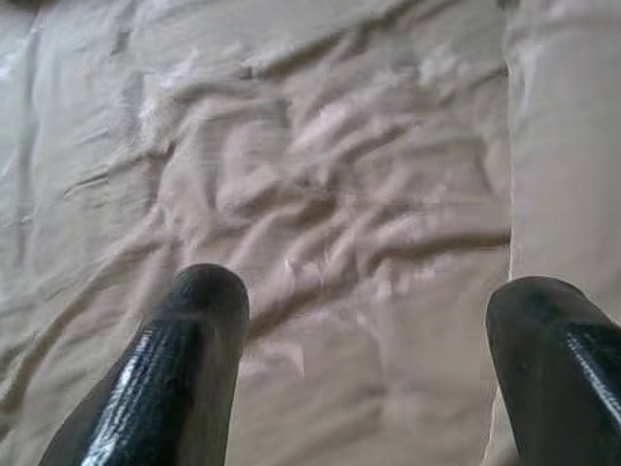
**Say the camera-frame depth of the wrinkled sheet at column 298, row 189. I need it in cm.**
49.6

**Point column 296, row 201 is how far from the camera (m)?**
0.487

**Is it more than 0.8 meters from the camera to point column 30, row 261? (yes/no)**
no

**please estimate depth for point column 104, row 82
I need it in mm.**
699

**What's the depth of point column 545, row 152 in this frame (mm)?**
340

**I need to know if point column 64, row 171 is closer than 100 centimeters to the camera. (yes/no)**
yes

